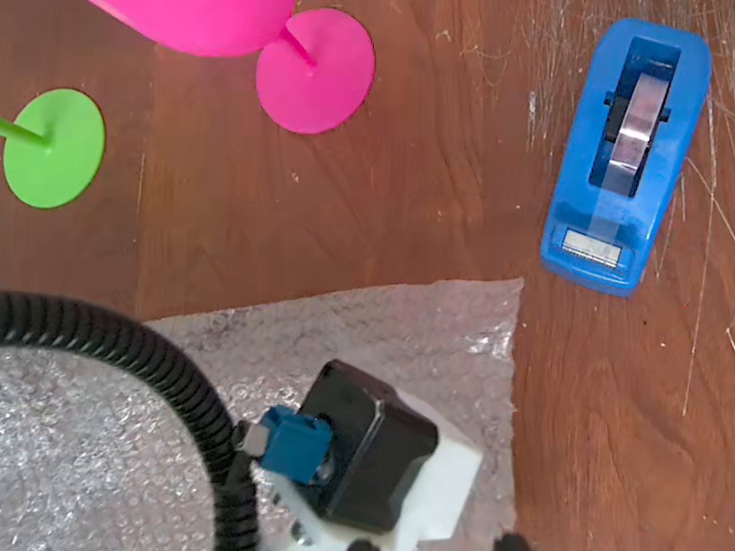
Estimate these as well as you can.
| the blue tape dispenser span across | 0.052m. |
